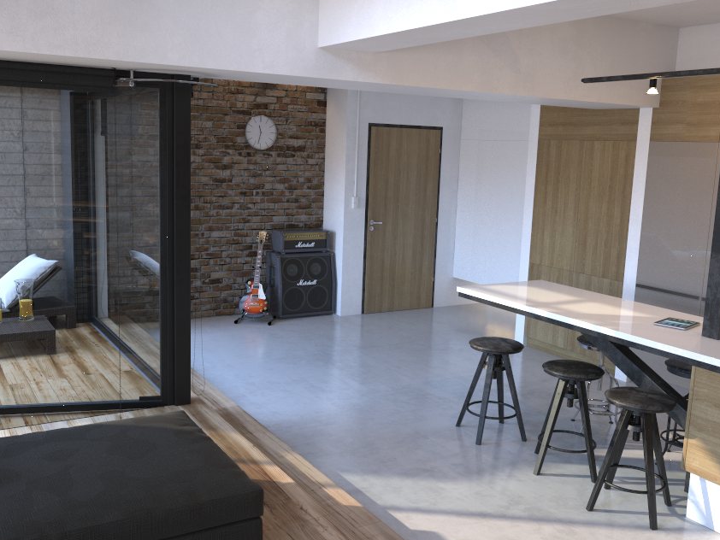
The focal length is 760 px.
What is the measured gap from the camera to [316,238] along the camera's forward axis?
8.31 m

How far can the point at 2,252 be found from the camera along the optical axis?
14.6 feet

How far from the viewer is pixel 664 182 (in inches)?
234

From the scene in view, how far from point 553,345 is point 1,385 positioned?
4.74 meters

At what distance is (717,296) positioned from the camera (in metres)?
4.07

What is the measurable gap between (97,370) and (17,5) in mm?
2188

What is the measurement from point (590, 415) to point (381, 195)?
149 inches

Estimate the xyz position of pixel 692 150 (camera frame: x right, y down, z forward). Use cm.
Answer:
(250, -90, 573)

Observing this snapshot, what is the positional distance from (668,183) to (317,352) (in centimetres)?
329

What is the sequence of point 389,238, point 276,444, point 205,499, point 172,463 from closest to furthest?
point 205,499 → point 172,463 → point 276,444 → point 389,238

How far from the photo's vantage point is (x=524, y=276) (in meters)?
7.34

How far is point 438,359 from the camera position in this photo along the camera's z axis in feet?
22.4

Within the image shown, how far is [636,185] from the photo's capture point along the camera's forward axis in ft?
20.2

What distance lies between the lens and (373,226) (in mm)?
8462

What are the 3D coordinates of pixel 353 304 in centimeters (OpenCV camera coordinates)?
(-7, 39, 850)

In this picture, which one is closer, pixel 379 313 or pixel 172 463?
pixel 172 463

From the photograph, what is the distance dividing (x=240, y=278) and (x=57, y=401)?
370 centimetres

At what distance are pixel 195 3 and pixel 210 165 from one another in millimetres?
3970

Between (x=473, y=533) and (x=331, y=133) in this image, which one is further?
(x=331, y=133)

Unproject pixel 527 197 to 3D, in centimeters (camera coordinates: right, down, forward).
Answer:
(160, -69, 725)

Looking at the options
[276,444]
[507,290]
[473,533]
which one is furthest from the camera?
[507,290]

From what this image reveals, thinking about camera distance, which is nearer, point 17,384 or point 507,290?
point 17,384

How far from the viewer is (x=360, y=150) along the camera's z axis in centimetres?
823
